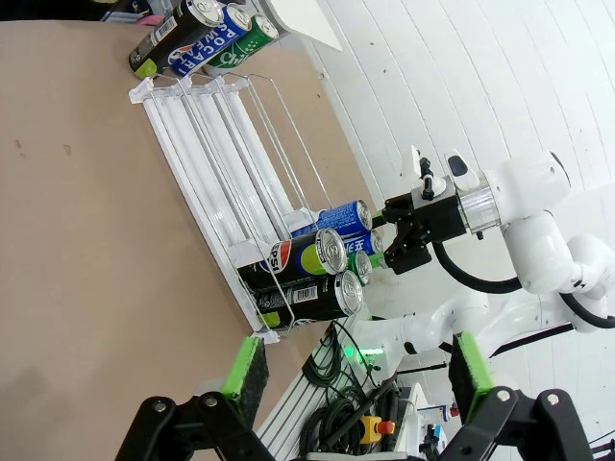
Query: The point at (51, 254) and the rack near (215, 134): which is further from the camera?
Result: The rack near (215, 134) is deeper.
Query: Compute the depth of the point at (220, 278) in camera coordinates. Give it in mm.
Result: About 440 millimetres from the camera.
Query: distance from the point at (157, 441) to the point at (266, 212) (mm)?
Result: Just about 482 millimetres.
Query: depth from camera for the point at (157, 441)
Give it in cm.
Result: It's roughly 7.8 centimetres from the lens.
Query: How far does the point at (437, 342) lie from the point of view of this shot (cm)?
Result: The camera is 86.5 centimetres from the point at (437, 342).
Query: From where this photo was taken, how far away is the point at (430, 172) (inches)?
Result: Somewhere near 18.4 inches.
